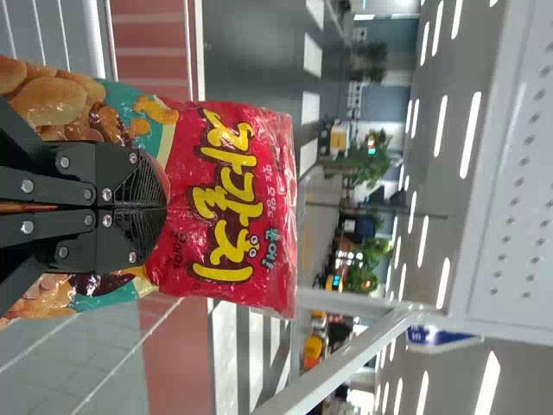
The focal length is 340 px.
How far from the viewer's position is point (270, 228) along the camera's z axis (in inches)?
8.11

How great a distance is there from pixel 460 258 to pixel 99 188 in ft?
0.916

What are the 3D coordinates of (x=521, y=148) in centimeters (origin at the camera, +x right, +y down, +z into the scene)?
(18.4, -4.4, 25.7)

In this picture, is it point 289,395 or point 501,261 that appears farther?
point 501,261

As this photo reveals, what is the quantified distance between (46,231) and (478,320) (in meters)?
0.336

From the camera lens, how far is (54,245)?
109mm

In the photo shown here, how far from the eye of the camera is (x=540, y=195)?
0.863 ft

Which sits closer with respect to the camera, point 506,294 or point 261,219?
point 261,219

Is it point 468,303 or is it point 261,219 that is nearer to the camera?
point 261,219

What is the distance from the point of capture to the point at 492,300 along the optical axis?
296mm

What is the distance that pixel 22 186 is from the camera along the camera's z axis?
0.311 feet

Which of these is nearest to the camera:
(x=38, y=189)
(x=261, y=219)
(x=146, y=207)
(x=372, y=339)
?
(x=38, y=189)

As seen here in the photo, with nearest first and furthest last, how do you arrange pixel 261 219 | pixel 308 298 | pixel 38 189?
pixel 38 189 < pixel 261 219 < pixel 308 298

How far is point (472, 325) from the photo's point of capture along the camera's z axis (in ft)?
1.013

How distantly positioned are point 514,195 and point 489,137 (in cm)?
5.2

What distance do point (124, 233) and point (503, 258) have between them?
0.963ft

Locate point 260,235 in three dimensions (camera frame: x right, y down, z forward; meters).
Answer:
(-0.012, 0.018, 0.204)

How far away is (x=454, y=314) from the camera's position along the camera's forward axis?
1.001ft

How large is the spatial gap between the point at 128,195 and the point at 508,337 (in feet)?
1.128

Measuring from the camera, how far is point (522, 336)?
0.306 meters

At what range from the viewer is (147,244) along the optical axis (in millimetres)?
153

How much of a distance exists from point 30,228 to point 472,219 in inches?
11.51

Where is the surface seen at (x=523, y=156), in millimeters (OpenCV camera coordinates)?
(186, -37, 259)
